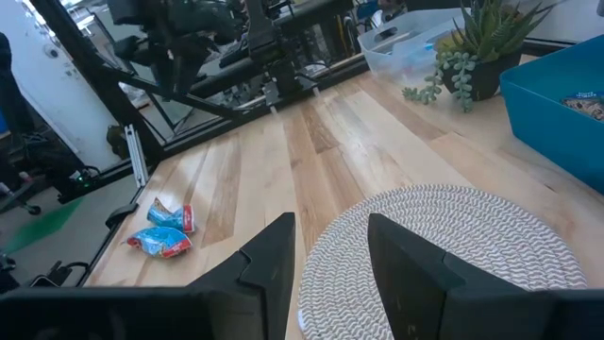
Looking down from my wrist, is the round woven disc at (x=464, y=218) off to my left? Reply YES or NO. NO
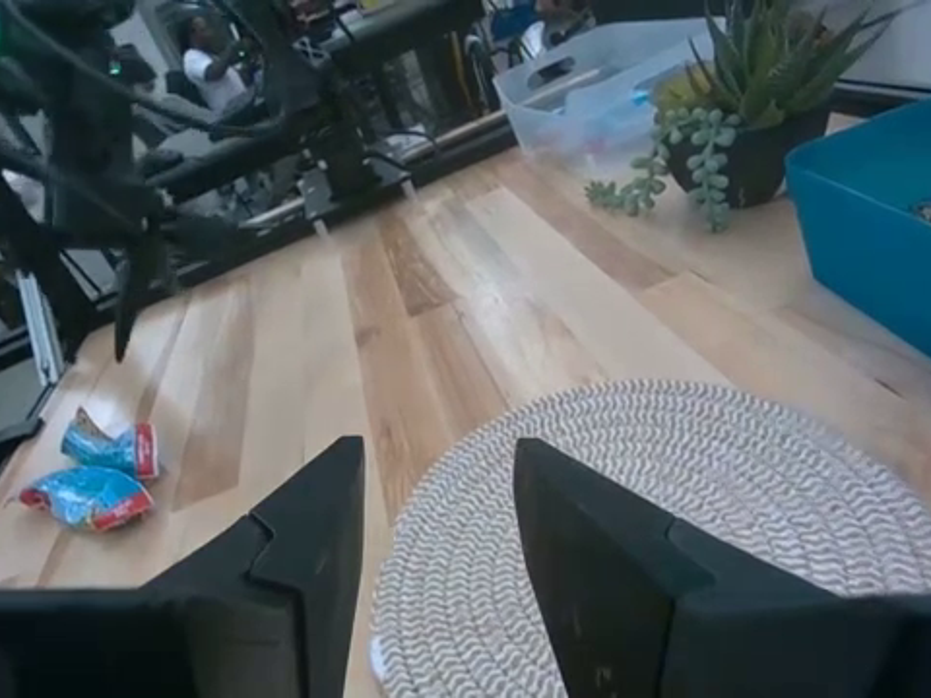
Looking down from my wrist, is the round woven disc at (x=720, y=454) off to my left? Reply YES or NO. NO
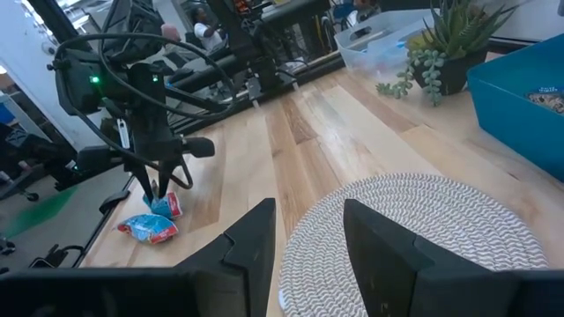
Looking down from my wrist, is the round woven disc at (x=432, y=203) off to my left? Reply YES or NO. NO
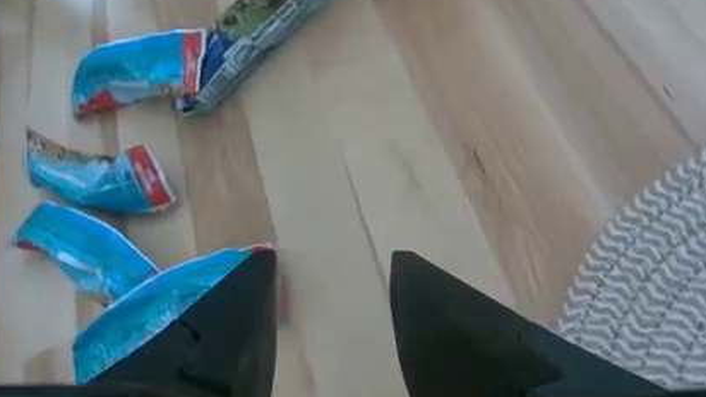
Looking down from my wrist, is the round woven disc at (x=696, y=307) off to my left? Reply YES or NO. NO
